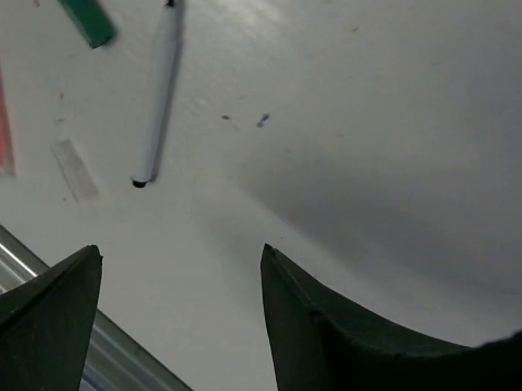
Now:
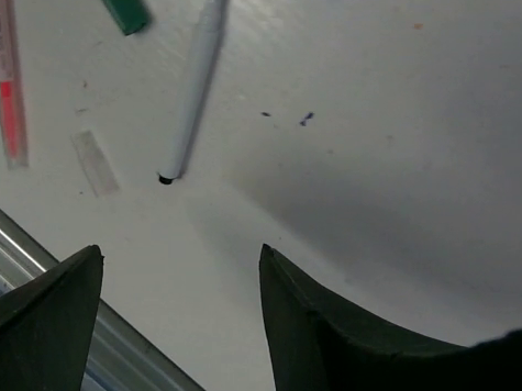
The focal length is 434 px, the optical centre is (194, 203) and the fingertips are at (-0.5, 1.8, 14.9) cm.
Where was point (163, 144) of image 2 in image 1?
[134, 149]
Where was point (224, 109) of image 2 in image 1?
[188, 114]
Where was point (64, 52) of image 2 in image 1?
[40, 66]
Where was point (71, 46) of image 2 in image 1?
[47, 60]
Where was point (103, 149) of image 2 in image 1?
[82, 156]
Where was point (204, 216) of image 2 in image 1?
[183, 218]
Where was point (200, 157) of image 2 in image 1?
[170, 161]
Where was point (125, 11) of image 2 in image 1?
[91, 26]
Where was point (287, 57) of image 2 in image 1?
[242, 63]
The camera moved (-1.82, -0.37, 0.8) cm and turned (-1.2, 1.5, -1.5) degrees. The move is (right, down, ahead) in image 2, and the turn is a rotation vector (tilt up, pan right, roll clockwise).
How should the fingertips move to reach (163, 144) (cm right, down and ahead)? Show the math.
In image 1: (134, 149)
Lens distortion: small
With the camera's turn undone = (134, 149) rotated by (1.2, -1.5, 1.5) degrees = (124, 138)
Shift in x = 124 - 163 = -39 px
Pixels from centre = 124 - 194 = -70 px
Depth = (focal length × move right - pixels from centre × move ahead) / shift = (434 × (-1.82) - (-70) × 0.8) / (-39) = (-789.88 - (-56)) / (-39) = -733.88 / (-39) = 18.8 cm
Right of the camera = (x - centre x) × depth / focal length = (163 - 194) × 18.8 / 434 = -1.3 cm
Down from the camera = (y - centre y) × depth / focal length = (144 - 203) × 18.8 / 434 = -2.6 cm
Offset = (right, down, depth) - fingertips = (-1.3, -2.6, 18.8) - (-0.5, 1.8, 14.9) = (-0.8, -4.4, 3.9) cm
If I closed now, would that point be between the fingertips? no
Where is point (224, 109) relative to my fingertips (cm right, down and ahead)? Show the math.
In image 1: (188, 114)
Lens distortion: small
With the camera's turn undone = (188, 114) rotated by (1.2, -1.5, 1.5) degrees = (179, 104)
Shift in x = 179 - 224 = -45 px
Pixels from centre = 179 - 194 = -15 px
Depth = (focal length × move right - pixels from centre × move ahead) / shift = (434 × (-1.82) - (-15) × 0.8) / (-45) = (-789.88 - (-12)) / (-45) = -777.88 / (-45) = 17.3 cm
Right of the camera = (x - centre x) × depth / focal length = (224 - 194) × 17.3 / 434 = 1.2 cm
Down from the camera = (y - centre y) × depth / focal length = (109 - 203) × 17.3 / 434 = -3.7 cm
Offset = (right, down, depth) - fingertips = (1.2, -3.7, 17.3) - (-0.5, 1.8, 14.9) = (1.7, -5.5, 2.4) cm
If I closed now, would that point be between the fingertips? no
